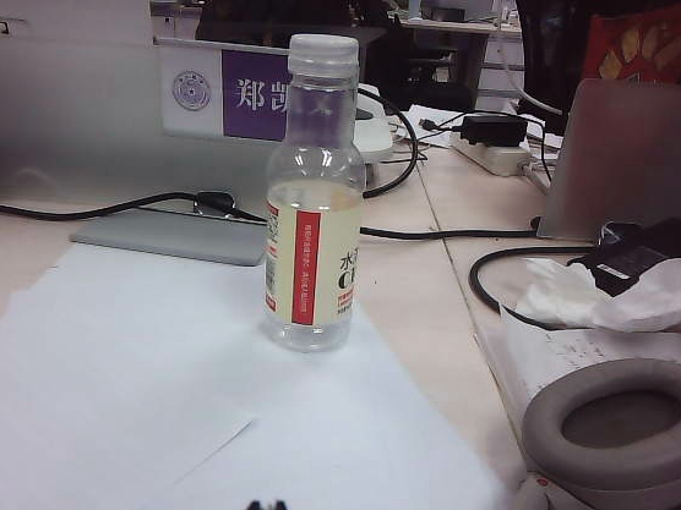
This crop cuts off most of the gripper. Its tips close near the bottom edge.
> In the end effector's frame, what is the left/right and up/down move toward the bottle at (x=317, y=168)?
Right: 3 mm, down: 30 mm
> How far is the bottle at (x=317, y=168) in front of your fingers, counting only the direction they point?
Approx. 264 mm
